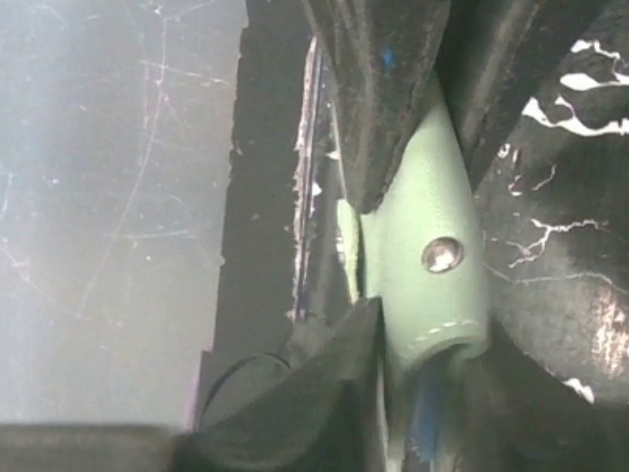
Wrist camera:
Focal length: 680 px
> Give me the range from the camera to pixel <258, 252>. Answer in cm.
37.0
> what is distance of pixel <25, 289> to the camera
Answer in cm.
50.5
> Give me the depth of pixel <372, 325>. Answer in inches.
4.8
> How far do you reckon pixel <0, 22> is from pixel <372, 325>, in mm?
500
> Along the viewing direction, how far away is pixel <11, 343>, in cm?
51.5
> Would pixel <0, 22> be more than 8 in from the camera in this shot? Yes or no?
Yes.
